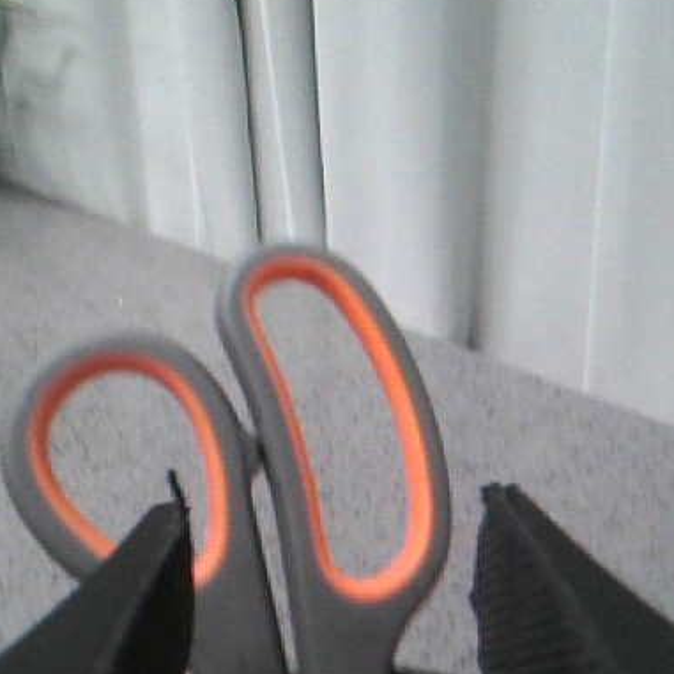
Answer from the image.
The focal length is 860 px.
> What forward distance along the gripper's pointing direction separates the fingertips from the scissors?
Around 27 mm.
